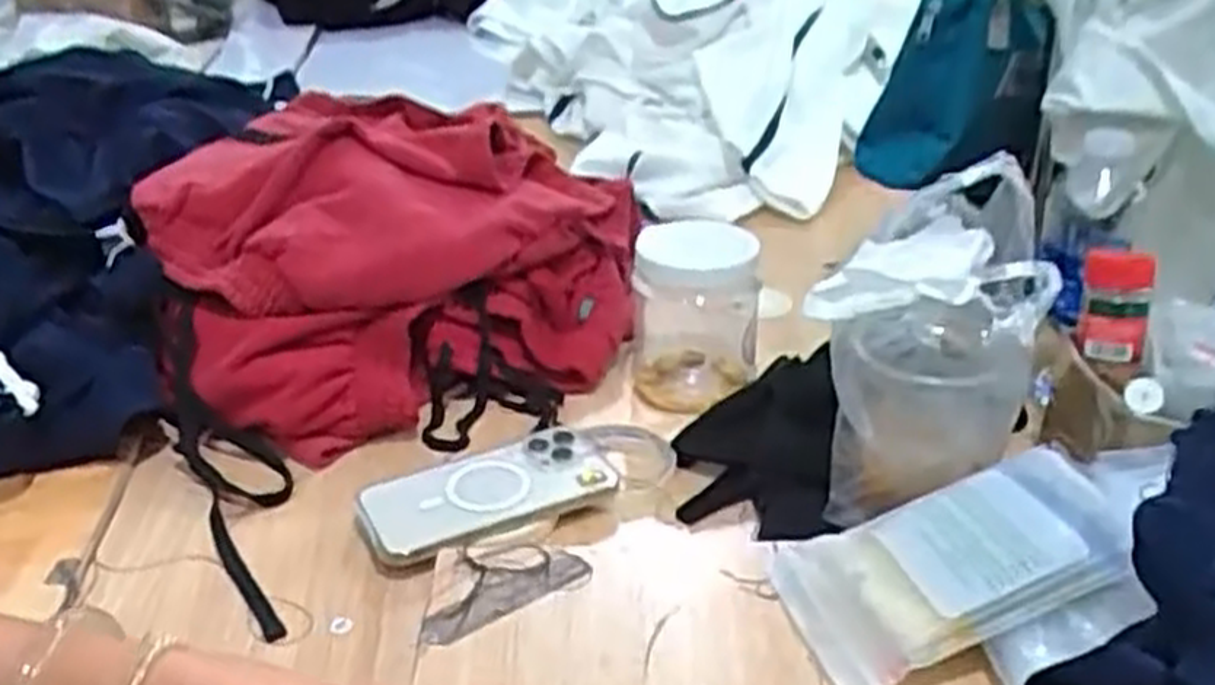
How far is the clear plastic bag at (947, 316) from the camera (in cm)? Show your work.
Opposite edges: (1012, 155), (840, 527)
Real size ≈ 24.6 cm
Size in the image = √((1012 − 840)² + (527 − 155)²) = 410 px
Focal length ≈ 1090 px
Distance from the camera = focal length × real size / size in the image = 1090 × 24.6 / 410 = 65.4 cm
